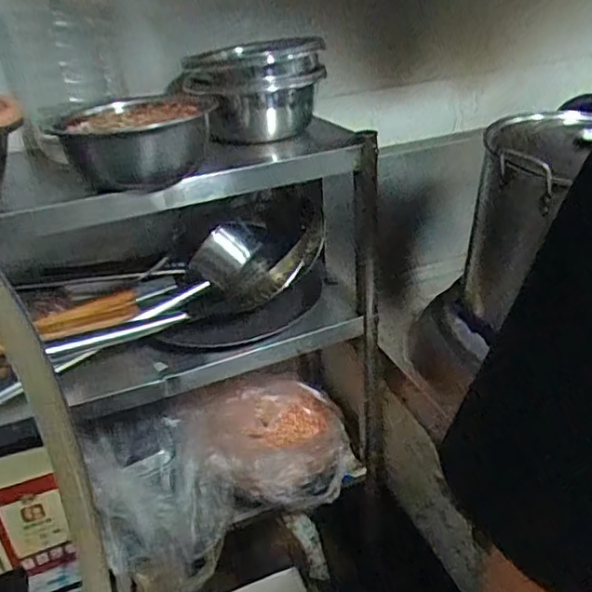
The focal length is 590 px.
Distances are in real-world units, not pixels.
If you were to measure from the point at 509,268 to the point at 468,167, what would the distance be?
0.489 m

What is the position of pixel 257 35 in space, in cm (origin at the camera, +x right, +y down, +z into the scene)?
(-6.8, -45.7, 103.3)

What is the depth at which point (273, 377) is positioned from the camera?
1315mm

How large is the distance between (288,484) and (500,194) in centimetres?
65.4

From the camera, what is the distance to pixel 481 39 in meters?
1.298

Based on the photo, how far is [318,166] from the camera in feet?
2.896

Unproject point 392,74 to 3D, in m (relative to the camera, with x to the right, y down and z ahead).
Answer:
(0.191, -0.440, 1.165)

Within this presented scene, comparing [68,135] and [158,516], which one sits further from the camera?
[158,516]

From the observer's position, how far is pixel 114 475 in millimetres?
1034

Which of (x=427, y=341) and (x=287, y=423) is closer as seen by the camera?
(x=427, y=341)

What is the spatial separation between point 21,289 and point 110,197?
1.345ft

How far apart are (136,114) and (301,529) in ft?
3.869

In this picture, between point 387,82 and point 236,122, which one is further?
point 387,82

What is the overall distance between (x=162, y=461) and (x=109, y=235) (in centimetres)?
44.3

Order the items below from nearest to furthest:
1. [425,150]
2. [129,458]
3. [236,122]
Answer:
1. [236,122]
2. [129,458]
3. [425,150]

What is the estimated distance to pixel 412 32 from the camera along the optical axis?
1.155m

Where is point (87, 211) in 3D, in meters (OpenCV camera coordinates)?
(-0.279, -0.113, 0.788)

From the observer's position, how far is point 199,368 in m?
0.970

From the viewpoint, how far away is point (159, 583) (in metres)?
1.053

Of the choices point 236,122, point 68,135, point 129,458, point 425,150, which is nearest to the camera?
point 68,135

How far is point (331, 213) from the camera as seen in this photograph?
109.3cm

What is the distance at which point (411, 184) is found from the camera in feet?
4.296

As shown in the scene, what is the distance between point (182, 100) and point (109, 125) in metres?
0.129
